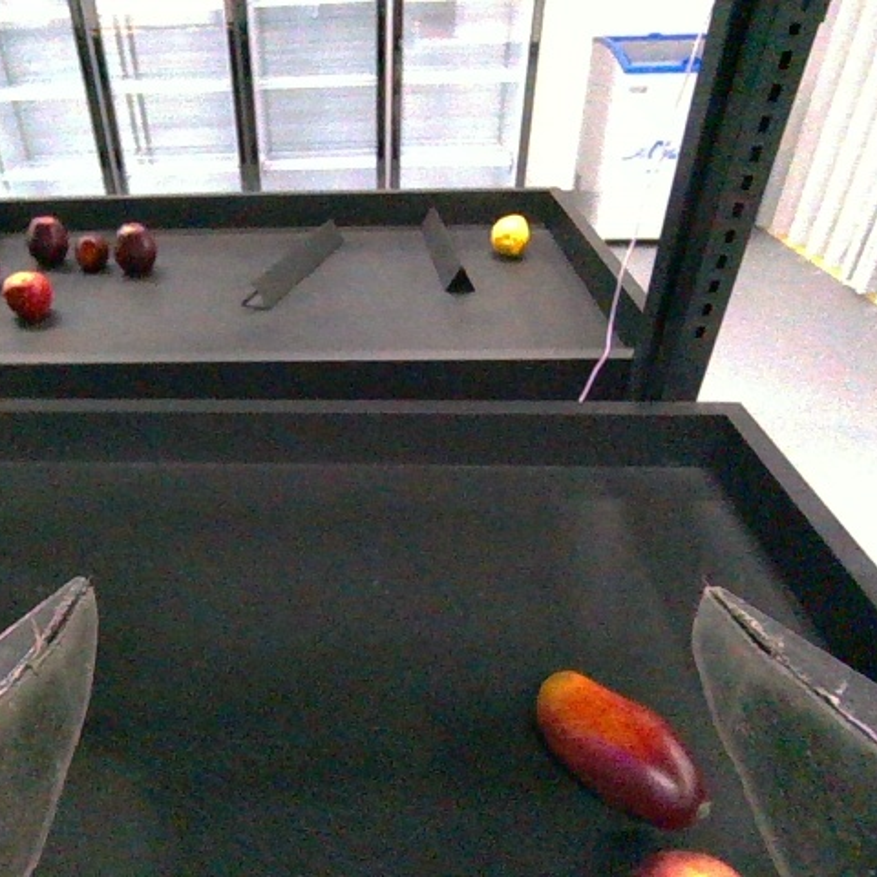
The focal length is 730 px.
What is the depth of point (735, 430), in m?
0.758
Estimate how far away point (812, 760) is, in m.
0.078
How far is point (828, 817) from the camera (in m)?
0.076
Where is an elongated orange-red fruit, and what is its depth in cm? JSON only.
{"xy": [622, 746], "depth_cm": 47.2}
